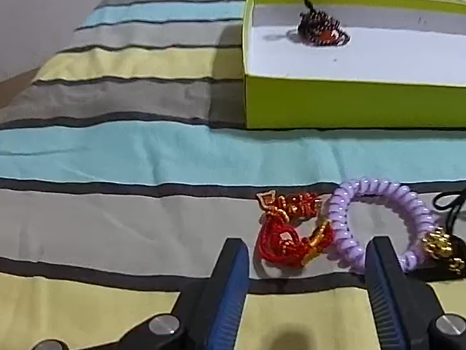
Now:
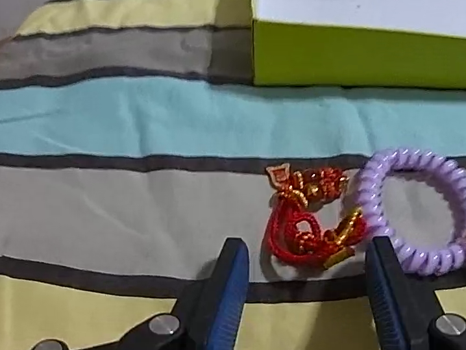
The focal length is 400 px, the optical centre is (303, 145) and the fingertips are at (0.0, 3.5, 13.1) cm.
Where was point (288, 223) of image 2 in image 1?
[274, 234]
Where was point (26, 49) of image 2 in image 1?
[47, 93]
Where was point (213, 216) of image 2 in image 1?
[215, 230]
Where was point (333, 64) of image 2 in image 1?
[311, 111]
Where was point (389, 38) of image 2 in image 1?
[360, 88]
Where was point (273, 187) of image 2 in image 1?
[262, 209]
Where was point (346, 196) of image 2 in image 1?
[320, 215]
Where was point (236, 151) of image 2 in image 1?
[232, 181]
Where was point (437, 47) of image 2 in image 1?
[401, 93]
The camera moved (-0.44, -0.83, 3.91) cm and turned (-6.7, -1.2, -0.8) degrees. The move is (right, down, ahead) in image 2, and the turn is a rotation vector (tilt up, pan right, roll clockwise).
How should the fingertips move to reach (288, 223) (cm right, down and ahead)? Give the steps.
Match in image 1: (274, 234)
Lens distortion: small
Corrected for the turn = (274, 234) rotated by (6.7, 1.2, 0.8) degrees = (282, 186)
Parallax in y = 186 - 223 = -37 px
Pixels from centre = 186 - 145 = 41 px
Depth = (focal length * move down - pixels from centre * move ahead) / parallax = (400 * (-0.83) - 41 * 3.91) / (-37) = (-332 - 160.31) / (-37) = -492.31 / (-37) = 13.3 cm
Right of the camera = (x - centre x) * depth / focal length = (288 - 303) * 13.3 / 400 = -0.5 cm
Down from the camera = (y - centre y) * depth / focal length = (223 - 145) * 13.3 / 400 = 2.6 cm
Offset = (right, down, depth) - fingertips = (-0.5, 2.6, 13.3) - (0.0, 3.5, 13.1) = (-0.5, -0.9, 0.2) cm
Between the fingers? yes
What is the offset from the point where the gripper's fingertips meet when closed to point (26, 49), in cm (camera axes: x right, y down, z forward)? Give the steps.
Match in image 1: (47, 93)
Lens distortion: too large to triangulate
Depth ≈ 19.9 cm
Right of the camera ≈ -17.2 cm
Down from the camera ≈ -6.0 cm
Offset = (right, down, depth) - fingertips = (-17.2, -6.0, 19.9) - (0.0, 3.5, 13.1) = (-17.2, -9.5, 6.8) cm
Between the fingers? no
